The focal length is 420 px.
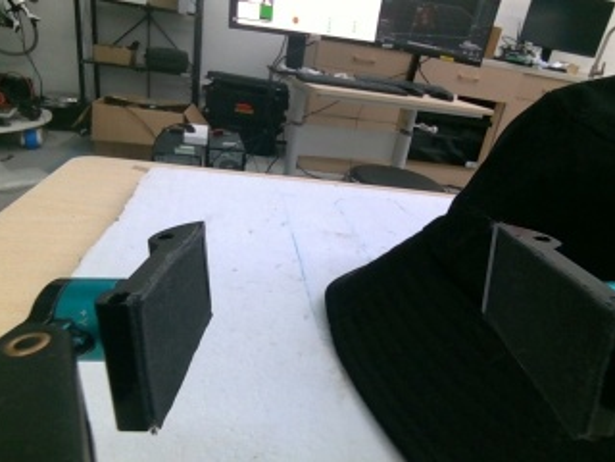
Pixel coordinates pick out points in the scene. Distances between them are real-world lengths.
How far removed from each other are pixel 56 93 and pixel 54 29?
389mm

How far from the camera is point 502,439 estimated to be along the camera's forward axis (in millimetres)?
158

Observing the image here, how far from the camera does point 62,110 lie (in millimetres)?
2667

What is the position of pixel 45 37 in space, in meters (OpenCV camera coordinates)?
(-1.662, -1.224, 2.624)

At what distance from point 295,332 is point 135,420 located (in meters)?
0.159

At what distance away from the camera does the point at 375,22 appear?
1.726 meters

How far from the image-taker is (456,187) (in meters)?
2.934

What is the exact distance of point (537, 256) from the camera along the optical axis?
0.278ft

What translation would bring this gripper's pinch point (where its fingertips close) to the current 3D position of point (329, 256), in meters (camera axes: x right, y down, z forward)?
(0.007, 0.012, 0.195)

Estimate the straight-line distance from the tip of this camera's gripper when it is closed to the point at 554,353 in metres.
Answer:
0.053

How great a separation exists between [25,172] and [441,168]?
8.076 ft

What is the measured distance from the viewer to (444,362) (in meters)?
0.177

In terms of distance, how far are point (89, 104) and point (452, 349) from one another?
3.103 meters

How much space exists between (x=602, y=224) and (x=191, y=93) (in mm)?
2976

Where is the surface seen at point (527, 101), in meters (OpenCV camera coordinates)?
(1.456, -0.858, 2.745)

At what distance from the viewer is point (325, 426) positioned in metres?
0.173

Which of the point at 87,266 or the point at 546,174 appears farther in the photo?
the point at 87,266

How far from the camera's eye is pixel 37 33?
2.605 m

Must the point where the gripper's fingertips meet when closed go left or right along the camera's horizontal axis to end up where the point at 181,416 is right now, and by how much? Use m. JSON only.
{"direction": "left", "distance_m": 0.060}

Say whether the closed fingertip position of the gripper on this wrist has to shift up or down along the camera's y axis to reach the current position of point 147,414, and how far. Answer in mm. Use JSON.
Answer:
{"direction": "down", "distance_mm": 23}

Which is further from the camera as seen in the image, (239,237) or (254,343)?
(239,237)

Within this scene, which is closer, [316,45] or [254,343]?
[254,343]

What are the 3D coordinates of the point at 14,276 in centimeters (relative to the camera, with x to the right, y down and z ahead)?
(-18.0, 2.8, 25.4)

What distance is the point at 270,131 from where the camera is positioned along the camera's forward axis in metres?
2.789

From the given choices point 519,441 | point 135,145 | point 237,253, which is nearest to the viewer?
point 519,441

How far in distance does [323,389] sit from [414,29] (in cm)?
197.5

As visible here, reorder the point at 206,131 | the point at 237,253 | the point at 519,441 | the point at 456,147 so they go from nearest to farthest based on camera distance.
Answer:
the point at 519,441
the point at 237,253
the point at 206,131
the point at 456,147
